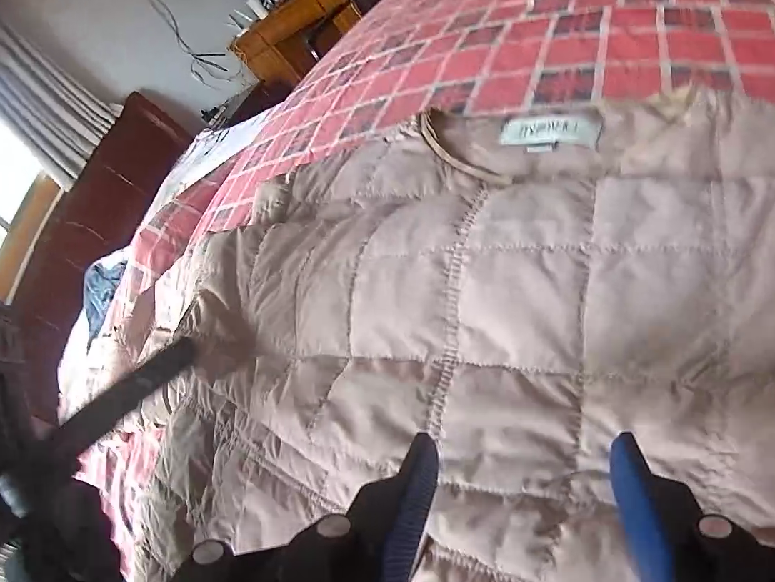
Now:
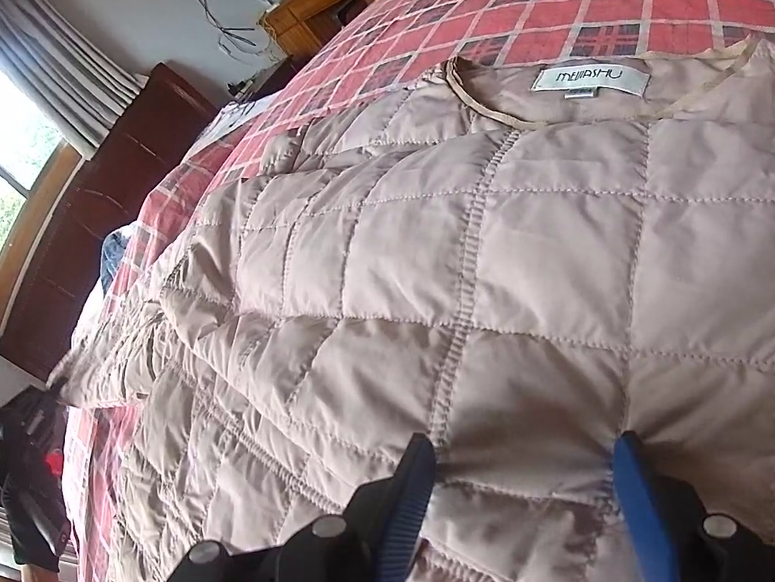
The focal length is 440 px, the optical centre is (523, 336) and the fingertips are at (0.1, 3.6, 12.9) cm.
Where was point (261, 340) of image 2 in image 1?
[280, 377]
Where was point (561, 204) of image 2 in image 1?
[523, 260]
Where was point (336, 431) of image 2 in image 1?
[350, 450]
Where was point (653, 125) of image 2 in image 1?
[600, 183]
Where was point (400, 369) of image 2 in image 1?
[400, 398]
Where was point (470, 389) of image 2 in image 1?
[456, 411]
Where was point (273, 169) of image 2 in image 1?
[267, 217]
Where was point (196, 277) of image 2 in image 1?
[209, 322]
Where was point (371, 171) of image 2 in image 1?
[363, 227]
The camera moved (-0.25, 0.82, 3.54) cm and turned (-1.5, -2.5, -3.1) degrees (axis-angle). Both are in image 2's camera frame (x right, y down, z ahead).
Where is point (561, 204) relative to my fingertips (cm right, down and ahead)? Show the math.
In image 1: (523, 260)
Lens distortion: small
Without the rotation = (523, 260) rotated by (1.5, 2.5, 3.1) degrees = (547, 249)
Disparity in y = 249 − 204 = 45 px
Pixels from centre = 249 − 336 = -87 px
Depth = (focal length × move down − pixels from centre × move ahead) ÷ disparity = (440 × 0.82 − (-87) × 3.54) ÷ 45 = (360.8 − (-307.98)) ÷ 45 = 668.78 ÷ 45 = 14.9 cm
Right of the camera = (x − centre x) × depth ÷ focal length = (561 − 523) × 14.9 ÷ 440 = 1.3 cm
Down from the camera = (y − centre y) × depth ÷ focal length = (204 − 336) × 14.9 ÷ 440 = -4.5 cm
From the fingertips = (right, down, depth) − fingertips = (1.3, -4.5, 14.9) − (0.1, 3.6, 12.9) = (1.2, -8.1, 2.0) cm
Would closing now pinch that exact spot? no
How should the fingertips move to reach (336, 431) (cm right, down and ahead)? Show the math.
In image 1: (350, 450)
Lens distortion: large, but it mostly cancels out here
Without the rotation = (350, 450) rotated by (1.5, 2.5, 3.1) degrees = (367, 427)
Disparity in x = 367 − 336 = 31 px
Pixels from centre = 367 − 523 = -156 px
Depth = (focal length × move right − pixels from centre × move ahead) ÷ disparity = (440 × (-0.25) − (-156) × 3.54) ÷ 31 = (-110 − (-552.24)) ÷ 31 = 442.24 ÷ 31 = 14.3 cm
Right of the camera ≈ -6.6 cm
Down from the camera ≈ 3.4 cm
From the fingertips = (right, down, depth) − fingertips = (-6.6, 3.4, 14.3) − (0.1, 3.6, 12.9) = (-6.7, -0.2, 1.4) cm
Would closing now pinch that exact spot? no
